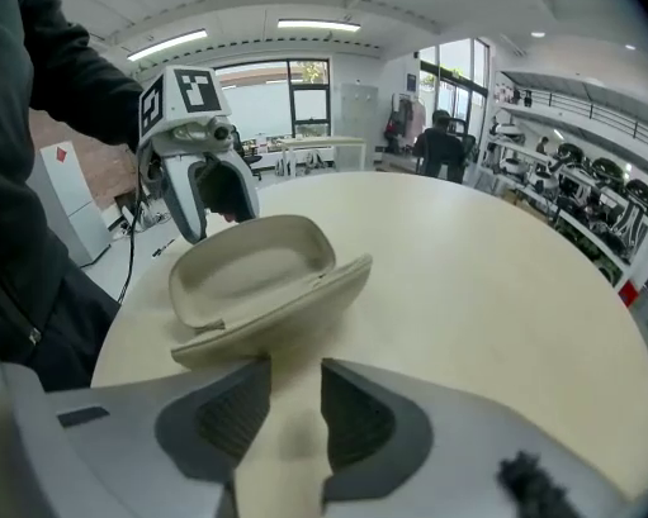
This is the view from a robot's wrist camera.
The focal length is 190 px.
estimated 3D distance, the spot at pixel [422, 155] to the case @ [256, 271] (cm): 242.4
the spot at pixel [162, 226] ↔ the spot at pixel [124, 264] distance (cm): 76.3
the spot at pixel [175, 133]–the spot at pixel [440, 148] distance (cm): 231.4
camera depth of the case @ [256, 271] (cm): 18.5
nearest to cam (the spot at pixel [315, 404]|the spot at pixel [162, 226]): spot at pixel [315, 404]
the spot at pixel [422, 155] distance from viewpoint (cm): 193.0
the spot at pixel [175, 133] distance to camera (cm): 13.3
